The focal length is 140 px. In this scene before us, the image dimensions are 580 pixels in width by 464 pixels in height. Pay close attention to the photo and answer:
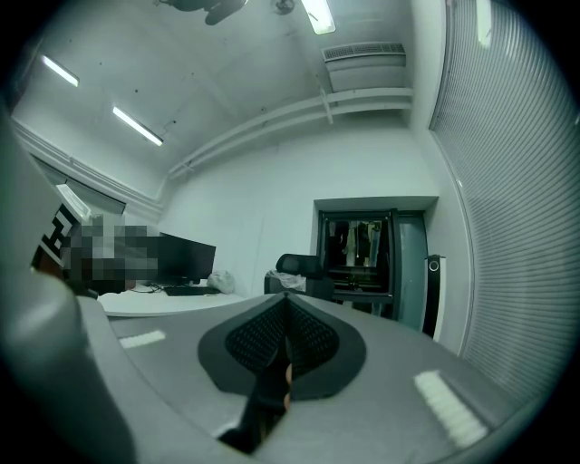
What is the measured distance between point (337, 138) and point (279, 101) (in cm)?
107.3

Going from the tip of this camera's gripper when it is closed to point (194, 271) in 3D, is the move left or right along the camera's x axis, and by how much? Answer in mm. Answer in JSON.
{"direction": "left", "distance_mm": 907}

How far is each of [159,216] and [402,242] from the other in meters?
5.00

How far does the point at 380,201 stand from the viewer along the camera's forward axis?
110.9 centimetres

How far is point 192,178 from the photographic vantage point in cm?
284.4

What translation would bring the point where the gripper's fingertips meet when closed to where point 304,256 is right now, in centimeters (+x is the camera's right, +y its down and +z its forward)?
(13.4, 16.8, 95.7)

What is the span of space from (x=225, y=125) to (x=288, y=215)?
2202mm

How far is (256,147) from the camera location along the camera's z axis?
2.06 metres

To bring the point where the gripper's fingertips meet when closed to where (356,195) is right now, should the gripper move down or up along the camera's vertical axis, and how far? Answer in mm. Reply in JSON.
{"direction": "up", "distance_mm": 346}

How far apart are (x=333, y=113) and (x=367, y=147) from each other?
0.54 m

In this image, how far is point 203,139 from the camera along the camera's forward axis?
2328mm

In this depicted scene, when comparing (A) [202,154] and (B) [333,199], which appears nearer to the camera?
(B) [333,199]

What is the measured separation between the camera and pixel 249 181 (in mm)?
1813

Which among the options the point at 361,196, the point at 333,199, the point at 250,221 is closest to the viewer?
the point at 361,196

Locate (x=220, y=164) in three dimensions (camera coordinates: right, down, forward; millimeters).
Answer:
(-1316, -1246, 2401)

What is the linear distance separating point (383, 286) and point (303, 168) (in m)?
1.53

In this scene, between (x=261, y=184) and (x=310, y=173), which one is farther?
(x=261, y=184)

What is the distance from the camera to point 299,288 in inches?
36.32

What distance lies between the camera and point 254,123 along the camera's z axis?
1.51 m

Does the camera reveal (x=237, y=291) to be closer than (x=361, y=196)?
No

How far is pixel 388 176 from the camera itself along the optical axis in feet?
3.48

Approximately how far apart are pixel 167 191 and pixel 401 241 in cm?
473.5

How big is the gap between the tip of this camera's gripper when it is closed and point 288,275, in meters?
0.94

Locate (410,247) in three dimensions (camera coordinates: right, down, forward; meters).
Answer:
(1.225, 0.199, 1.105)

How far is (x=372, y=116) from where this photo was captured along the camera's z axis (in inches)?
52.97

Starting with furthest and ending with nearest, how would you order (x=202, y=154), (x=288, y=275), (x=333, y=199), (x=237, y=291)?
(x=202, y=154)
(x=237, y=291)
(x=333, y=199)
(x=288, y=275)

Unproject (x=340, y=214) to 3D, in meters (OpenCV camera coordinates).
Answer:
(0.560, -0.147, 1.411)
